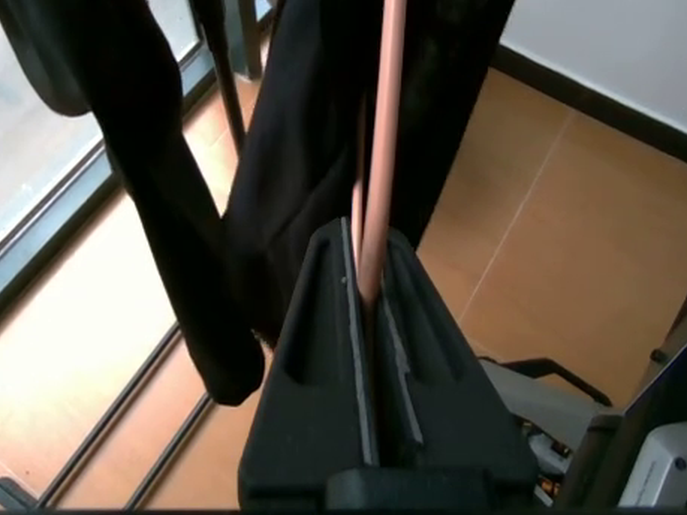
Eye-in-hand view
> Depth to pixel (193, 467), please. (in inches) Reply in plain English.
I'd estimate 40.7 inches.
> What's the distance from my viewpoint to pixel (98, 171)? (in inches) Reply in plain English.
It's 48.5 inches away.
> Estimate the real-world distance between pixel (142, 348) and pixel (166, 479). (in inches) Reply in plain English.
About 11.6 inches.
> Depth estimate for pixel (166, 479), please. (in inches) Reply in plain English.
That's 40.2 inches.
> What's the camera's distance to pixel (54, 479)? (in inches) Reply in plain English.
39.1 inches, roughly.
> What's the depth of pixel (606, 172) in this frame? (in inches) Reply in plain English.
The depth is 56.2 inches.
